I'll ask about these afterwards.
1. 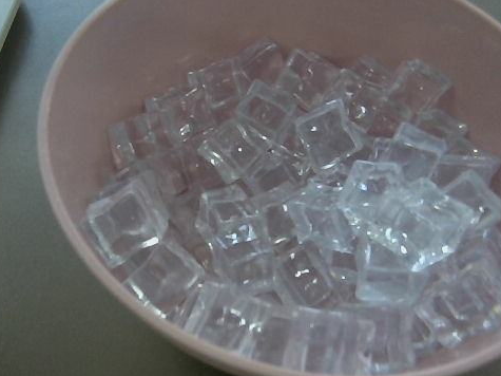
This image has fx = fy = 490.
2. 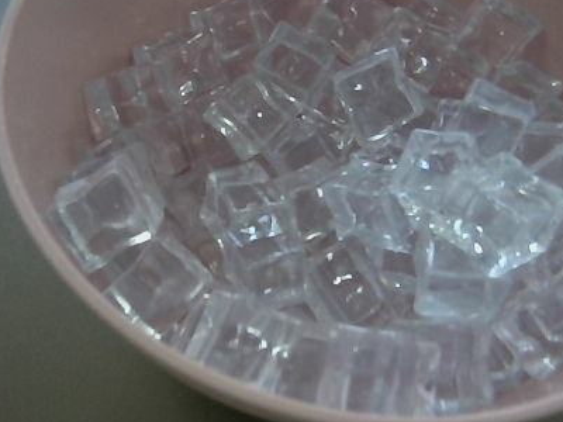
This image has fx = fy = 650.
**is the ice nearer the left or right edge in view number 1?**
Right.

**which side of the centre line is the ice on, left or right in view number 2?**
Right.

